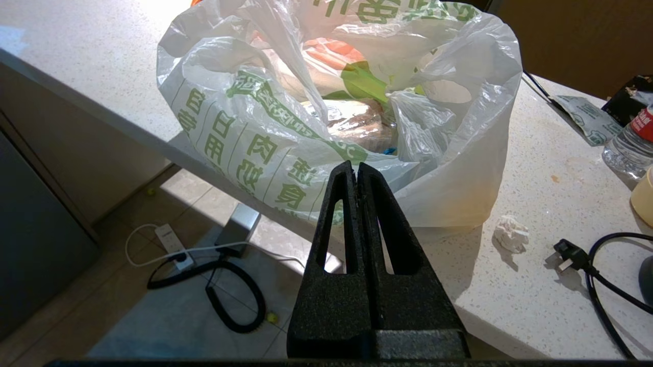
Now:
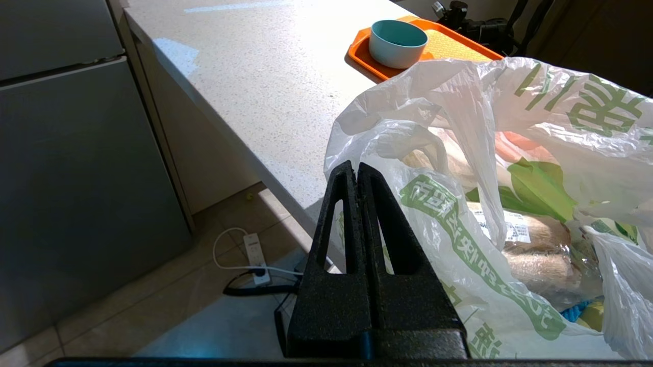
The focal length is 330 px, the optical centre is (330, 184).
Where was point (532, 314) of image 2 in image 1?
[338, 148]
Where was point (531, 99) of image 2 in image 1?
[327, 7]
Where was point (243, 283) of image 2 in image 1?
[166, 273]
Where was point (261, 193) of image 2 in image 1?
[163, 186]
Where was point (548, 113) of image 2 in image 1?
[343, 16]
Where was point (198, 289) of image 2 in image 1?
[119, 294]
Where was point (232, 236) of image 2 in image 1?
[143, 233]
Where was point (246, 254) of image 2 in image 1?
[162, 246]
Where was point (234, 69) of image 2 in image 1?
[72, 42]
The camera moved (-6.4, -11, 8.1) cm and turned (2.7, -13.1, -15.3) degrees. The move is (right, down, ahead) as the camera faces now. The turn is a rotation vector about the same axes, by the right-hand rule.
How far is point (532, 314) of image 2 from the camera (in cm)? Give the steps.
In image 1: (338, 148)
Lens distortion: small
Without the rotation = (338, 148) rotated by (-2.7, 13.1, 15.3) degrees = (422, 176)
Disparity in y = 176 - 314 = -138 px
Pixels from centre = 176 - 184 = -8 px
Depth = (focal length * move down - pixels from centre * move ahead) / disparity = (330 * (-11) - (-8) * 8.1) / (-138) = (-3630 - (-64.8)) / (-138) = -3565.2 / (-138) = 25.8 cm
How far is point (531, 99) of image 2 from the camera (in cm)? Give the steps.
In image 1: (327, 7)
Lens distortion: small
Without the rotation = (327, 7) rotated by (-2.7, 13.1, 15.3) degrees = (448, 35)
Disparity in x = 448 - 531 = -83 px
Pixels from centre = 448 - 330 = 118 px
Depth = (focal length * move right - pixels from centre * move ahead) / disparity = (330 * (-6.4) - 118 * 8.1) / (-83) = (-2112 - 955.8) / (-83) = -3067.8 / (-83) = 37.0 cm
